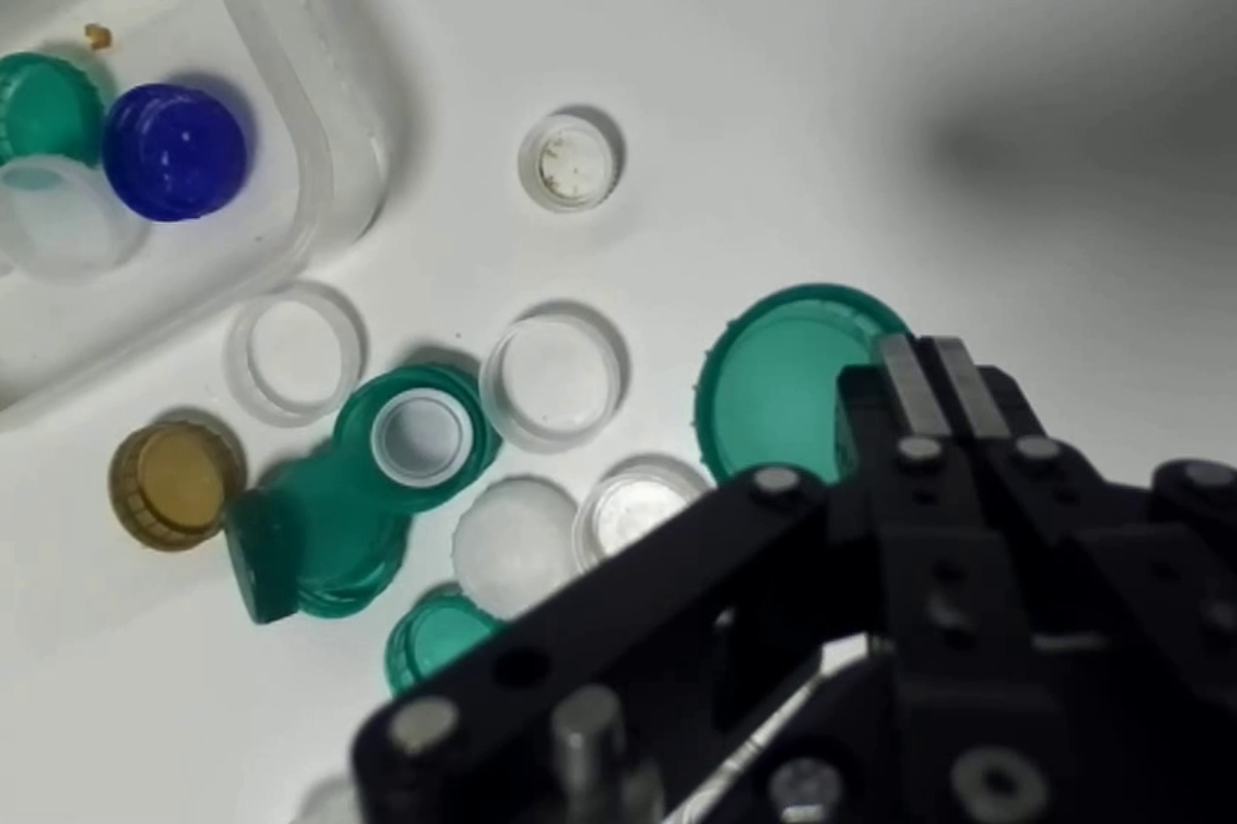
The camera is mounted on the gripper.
Q1. From this photo, how wide is the dark blue cap located at (173,128) in cm?
A1. 4.3

Q2. At what distance from the camera does the green cap located at (34,106) appear in cm?
A2. 30.5

